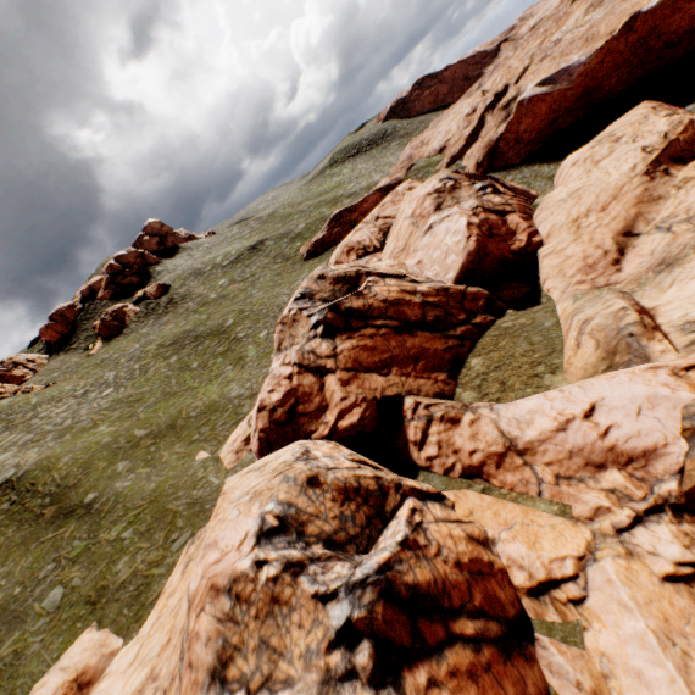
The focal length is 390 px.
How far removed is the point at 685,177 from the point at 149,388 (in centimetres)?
4471

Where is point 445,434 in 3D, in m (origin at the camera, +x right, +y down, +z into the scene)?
(4.58, 4.08, 18.45)

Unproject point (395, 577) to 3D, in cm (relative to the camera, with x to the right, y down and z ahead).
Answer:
(133, 643, 1101)

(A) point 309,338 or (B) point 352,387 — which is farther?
(A) point 309,338

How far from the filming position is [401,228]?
3549 cm

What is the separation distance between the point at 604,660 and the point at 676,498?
5.28 m

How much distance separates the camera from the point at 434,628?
1079cm

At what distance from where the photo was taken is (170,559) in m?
20.6

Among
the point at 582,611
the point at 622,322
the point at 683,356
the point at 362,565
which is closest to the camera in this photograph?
the point at 362,565

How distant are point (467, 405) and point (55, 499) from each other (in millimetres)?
29682

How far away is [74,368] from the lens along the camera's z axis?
1999 inches

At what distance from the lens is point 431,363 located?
22248 mm

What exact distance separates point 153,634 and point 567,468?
17648mm

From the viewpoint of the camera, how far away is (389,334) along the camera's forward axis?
2276 centimetres

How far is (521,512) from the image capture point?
15156 mm

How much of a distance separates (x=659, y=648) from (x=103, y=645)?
21141mm

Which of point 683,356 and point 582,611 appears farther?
point 683,356

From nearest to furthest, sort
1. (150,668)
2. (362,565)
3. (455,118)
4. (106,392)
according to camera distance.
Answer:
(362,565) → (150,668) → (106,392) → (455,118)

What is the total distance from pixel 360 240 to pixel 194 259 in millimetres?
39987

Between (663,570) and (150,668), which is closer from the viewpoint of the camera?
(663,570)

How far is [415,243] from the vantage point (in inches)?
1278

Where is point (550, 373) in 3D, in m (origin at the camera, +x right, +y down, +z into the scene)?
(9.96, 1.28, 19.45)

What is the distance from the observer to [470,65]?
255 ft
